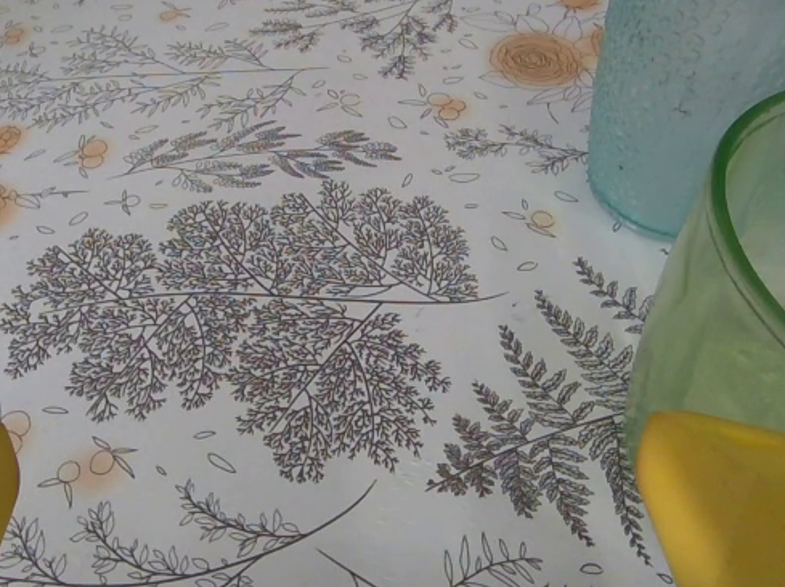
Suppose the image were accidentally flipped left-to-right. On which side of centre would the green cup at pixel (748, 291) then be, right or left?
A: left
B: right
A
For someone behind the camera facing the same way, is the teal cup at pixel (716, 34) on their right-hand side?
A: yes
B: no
A
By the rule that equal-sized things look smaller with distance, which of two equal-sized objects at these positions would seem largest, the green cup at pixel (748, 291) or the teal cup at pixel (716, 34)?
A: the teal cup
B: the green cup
B
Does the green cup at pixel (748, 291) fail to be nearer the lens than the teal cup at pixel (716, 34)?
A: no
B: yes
A
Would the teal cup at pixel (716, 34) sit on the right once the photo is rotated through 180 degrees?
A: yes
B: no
B
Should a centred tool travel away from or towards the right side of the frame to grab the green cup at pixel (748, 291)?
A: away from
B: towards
B
